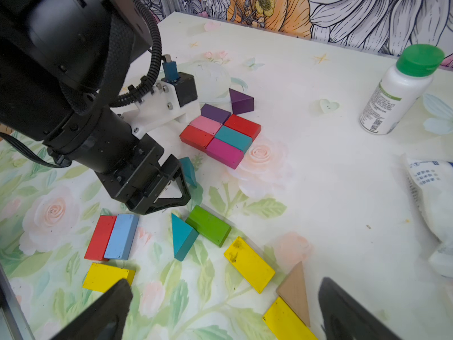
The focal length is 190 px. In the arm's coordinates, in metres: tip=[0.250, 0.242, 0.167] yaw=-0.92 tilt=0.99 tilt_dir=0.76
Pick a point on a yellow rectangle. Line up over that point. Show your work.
Yellow rectangle: pixel (241, 255)
Spot straight below the gripper: (245, 291)
Offset right in the image ≈ -0.003 m
Offset up in the image ≈ 0.036 m
Image right, in the arm's axes = (cos(yaw), sin(yaw)) = (cos(-0.92), sin(-0.92)) = (0.606, -0.796)
Image up, in the arm's axes = (-sin(yaw), cos(yaw)) = (0.796, 0.606)
Move = offset right × image right + offset up × image up = -0.003 × (0.606, -0.796) + 0.036 × (0.796, 0.606) = (0.027, 0.024) m
Goal = tip + move = (0.250, 0.242) + (0.027, 0.024) = (0.277, 0.266) m
Distance to move = √(0.027² + 0.024²) = 0.036 m
Lined up already (within 0.02 m)? 0.036 ≥ 0.02, so no
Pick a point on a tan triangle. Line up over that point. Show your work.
Tan triangle: pixel (292, 289)
Spot straight below the gripper: (245, 291)
Offset right in the image ≈ 0.051 m
Offset up in the image ≈ 0.001 m
Image right, in the arm's axes = (cos(yaw), sin(yaw)) = (cos(-0.92), sin(-0.92)) = (0.606, -0.796)
Image up, in the arm's axes = (-sin(yaw), cos(yaw)) = (0.796, 0.606)
Move = offset right × image right + offset up × image up = 0.051 × (0.606, -0.796) + 0.001 × (0.796, 0.606) = (0.032, -0.040) m
Goal = tip + move = (0.250, 0.242) + (0.032, -0.040) = (0.282, 0.202) m
Distance to move = √(0.032² + (-0.040)²) = 0.051 m
Lined up already (within 0.02 m)? 0.051 ≥ 0.02, so no
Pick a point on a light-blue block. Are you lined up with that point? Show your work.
Light-blue block: pixel (122, 236)
Spot straight below the gripper: (245, 291)
Offset right in the image ≈ -0.169 m
Offset up in the image ≈ 0.062 m
Image right, in the arm's axes = (cos(yaw), sin(yaw)) = (cos(-0.92), sin(-0.92)) = (0.606, -0.796)
Image up, in the arm's axes = (-sin(yaw), cos(yaw)) = (0.796, 0.606)
Move = offset right × image right + offset up × image up = -0.169 × (0.606, -0.796) + 0.062 × (0.796, 0.606) = (-0.053, 0.172) m
Goal = tip + move = (0.250, 0.242) + (-0.053, 0.172) = (0.197, 0.414) m
Distance to move = √((-0.053)² + 0.172²) = 0.180 m
Lined up (within 0.02 m)? 0.180 ≥ 0.02, so no
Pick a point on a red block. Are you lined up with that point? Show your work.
Red block: pixel (95, 252)
Spot straight below the gripper: (245, 291)
Offset right in the image ≈ -0.204 m
Offset up in the image ≈ 0.044 m
Image right, in the arm's axes = (cos(yaw), sin(yaw)) = (cos(-0.92), sin(-0.92)) = (0.606, -0.796)
Image up, in the arm's axes = (-sin(yaw), cos(yaw)) = (0.796, 0.606)
Move = offset right × image right + offset up × image up = -0.204 × (0.606, -0.796) + 0.044 × (0.796, 0.606) = (-0.089, 0.189) m
Goal = tip + move = (0.250, 0.242) + (-0.089, 0.189) = (0.161, 0.431) m
Distance to move = √((-0.089)² + 0.189²) = 0.209 m
Lined up (within 0.02 m)? 0.209 ≥ 0.02, so no
